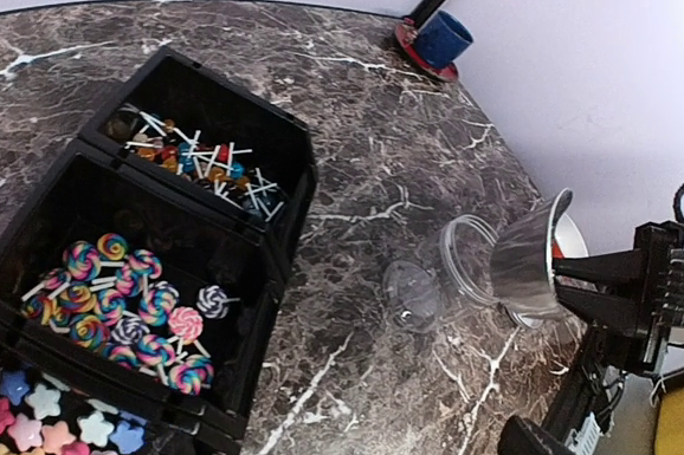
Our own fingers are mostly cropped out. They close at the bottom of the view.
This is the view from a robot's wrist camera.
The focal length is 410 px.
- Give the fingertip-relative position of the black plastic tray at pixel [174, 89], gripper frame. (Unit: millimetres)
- left: 140 millimeters, then up: 75 millimeters, then forward: 262 millimeters
